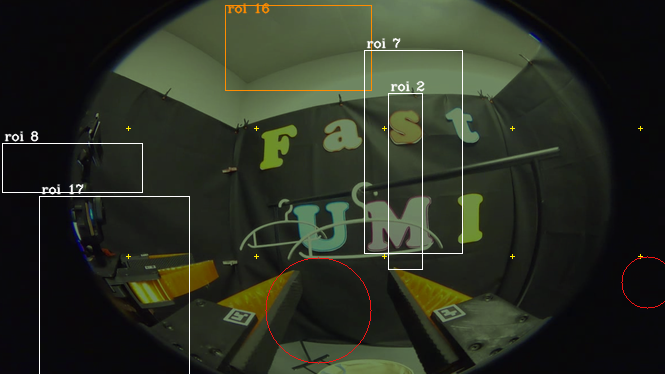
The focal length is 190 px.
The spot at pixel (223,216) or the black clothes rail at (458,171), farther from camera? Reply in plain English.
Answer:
Comparing how far the spot at pixel (223,216) and the black clothes rail at (458,171) are from the camera, the farther is the spot at pixel (223,216).
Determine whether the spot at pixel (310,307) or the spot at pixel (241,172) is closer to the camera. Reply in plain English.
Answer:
From the camera's viewpoint, the closer of the spot at pixel (310,307) and the spot at pixel (241,172) is the spot at pixel (310,307).
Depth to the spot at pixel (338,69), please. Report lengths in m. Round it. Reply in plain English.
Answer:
In camera coordinates, the spot at pixel (338,69) has a depth of 1.51 m.
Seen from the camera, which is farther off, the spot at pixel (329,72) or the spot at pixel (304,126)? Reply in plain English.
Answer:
Between the spot at pixel (329,72) and the spot at pixel (304,126), the one lying at greater depth is the spot at pixel (329,72).
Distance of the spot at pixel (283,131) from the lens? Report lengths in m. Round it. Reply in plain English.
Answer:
The range from the camera to the spot at pixel (283,131) is 1.11 m.
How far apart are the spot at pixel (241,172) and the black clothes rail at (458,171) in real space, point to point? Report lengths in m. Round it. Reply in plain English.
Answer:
Between the spot at pixel (241,172) and the black clothes rail at (458,171), the distance is 1.20 m.
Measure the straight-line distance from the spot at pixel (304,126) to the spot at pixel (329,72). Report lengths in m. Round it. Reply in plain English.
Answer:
The real-world distance between the spot at pixel (304,126) and the spot at pixel (329,72) is approximately 1.02 m.
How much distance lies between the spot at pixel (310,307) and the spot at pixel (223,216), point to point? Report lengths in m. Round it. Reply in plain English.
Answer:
The distance from the spot at pixel (310,307) to the spot at pixel (223,216) is 0.83 m.
